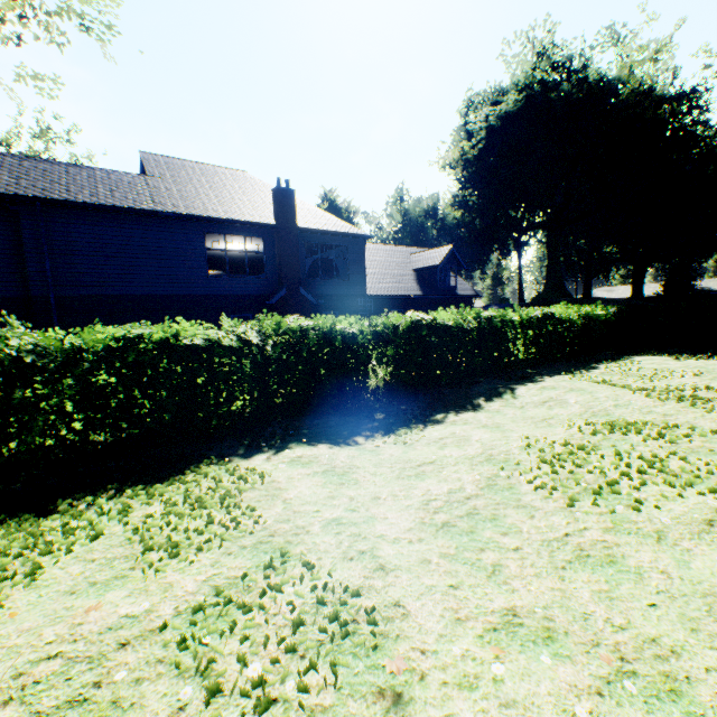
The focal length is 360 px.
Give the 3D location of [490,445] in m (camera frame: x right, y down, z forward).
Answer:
(2.46, 1.63, 6.71)

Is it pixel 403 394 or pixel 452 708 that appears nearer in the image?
pixel 452 708

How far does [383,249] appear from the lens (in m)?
27.7

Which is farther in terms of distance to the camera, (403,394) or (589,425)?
(403,394)

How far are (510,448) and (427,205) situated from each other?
6723cm

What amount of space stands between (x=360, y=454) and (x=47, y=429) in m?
5.52

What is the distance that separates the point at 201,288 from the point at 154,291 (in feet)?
6.25

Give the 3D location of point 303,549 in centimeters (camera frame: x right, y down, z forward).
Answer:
(-57, 198, 372)

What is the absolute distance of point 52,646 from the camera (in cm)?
272

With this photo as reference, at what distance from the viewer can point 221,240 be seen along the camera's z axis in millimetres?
19828

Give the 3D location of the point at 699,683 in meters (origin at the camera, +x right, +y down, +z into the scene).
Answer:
(2.26, 2.15, 2.37)

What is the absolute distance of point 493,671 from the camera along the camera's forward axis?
2.38m

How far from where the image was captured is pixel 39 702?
91.2 inches

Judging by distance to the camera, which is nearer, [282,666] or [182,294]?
[282,666]

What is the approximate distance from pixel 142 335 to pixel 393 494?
5.34 m

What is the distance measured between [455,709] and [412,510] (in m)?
2.47

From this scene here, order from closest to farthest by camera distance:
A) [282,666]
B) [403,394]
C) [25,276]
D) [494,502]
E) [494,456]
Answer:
[282,666], [494,502], [494,456], [403,394], [25,276]

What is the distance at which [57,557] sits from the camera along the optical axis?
3688 millimetres

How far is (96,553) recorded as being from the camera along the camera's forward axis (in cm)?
381

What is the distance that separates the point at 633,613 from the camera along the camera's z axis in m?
2.96

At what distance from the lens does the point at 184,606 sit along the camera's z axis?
3035mm

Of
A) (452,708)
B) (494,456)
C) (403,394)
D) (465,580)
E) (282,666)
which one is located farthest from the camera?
(403,394)

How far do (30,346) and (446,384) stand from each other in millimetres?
9952
